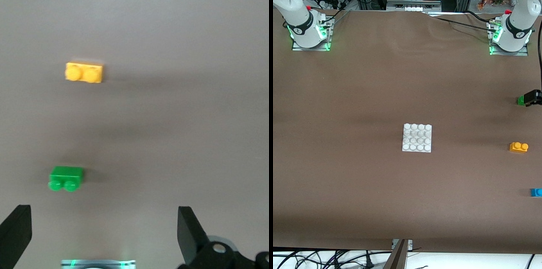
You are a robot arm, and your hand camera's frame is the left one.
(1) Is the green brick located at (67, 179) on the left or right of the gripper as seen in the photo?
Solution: left
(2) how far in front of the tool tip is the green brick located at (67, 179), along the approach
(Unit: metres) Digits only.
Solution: 0.352
